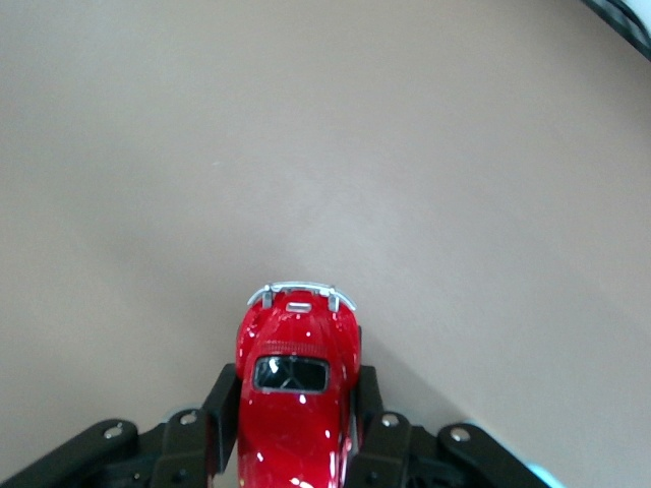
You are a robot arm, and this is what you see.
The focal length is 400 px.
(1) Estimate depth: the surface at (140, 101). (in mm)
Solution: 327
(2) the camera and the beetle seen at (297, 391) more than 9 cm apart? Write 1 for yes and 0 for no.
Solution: 1
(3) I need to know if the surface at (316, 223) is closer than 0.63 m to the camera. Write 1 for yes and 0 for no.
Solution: 1
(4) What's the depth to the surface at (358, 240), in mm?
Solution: 319
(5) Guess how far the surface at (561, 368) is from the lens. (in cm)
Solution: 31.3
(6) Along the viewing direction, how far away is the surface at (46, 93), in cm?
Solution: 32.7
